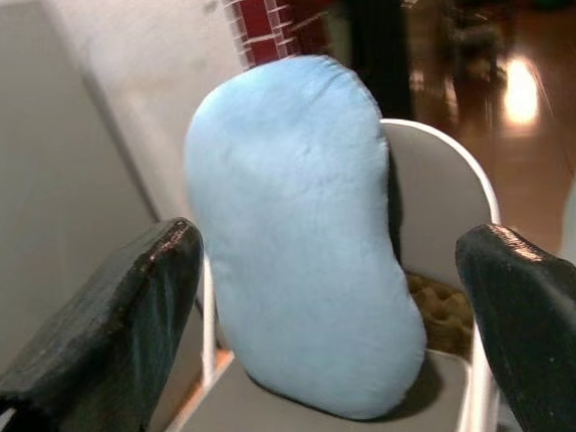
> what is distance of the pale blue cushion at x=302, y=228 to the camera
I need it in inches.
Approximately 18.9 inches
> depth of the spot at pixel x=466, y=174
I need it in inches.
Approximately 17.8 inches
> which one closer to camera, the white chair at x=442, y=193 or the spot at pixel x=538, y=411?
The spot at pixel x=538, y=411
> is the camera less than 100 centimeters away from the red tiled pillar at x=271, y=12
Yep
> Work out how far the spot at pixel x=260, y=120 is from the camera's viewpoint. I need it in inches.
Approximately 19.5 inches
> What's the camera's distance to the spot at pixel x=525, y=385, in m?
Approximately 0.075 meters
